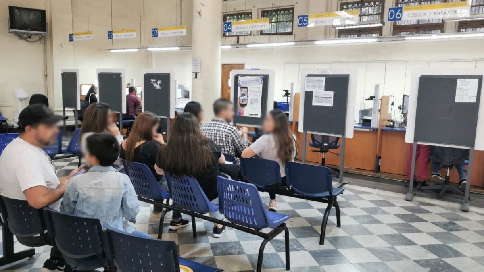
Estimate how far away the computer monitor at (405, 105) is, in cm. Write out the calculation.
Opposite edges: (405, 94), (404, 114)
Real size: about 39.1 cm
Apparent size = sqrt((405 - 404)^2 + (114 - 94)^2) = 20 px
Focal length: about 340 px
Distance = focal length * real size / apparent size = 340 * 39.1 / 20 = 664.7 cm
